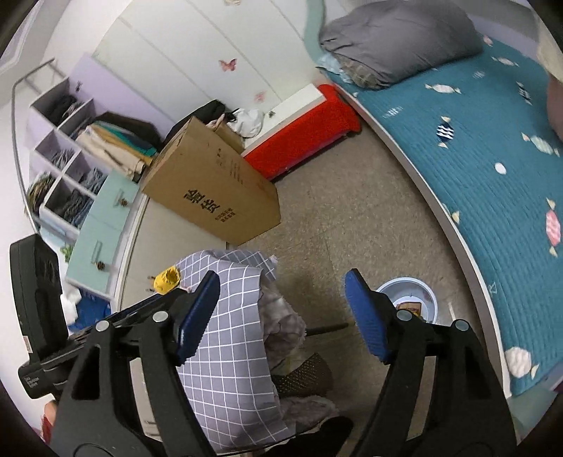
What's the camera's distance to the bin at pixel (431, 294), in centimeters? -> 52.2 cm.
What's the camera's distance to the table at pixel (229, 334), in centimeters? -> 36.2 cm.
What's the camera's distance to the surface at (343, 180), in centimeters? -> 129.9 cm.
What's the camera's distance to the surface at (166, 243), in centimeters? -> 112.6 cm.
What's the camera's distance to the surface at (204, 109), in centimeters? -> 129.6 cm.
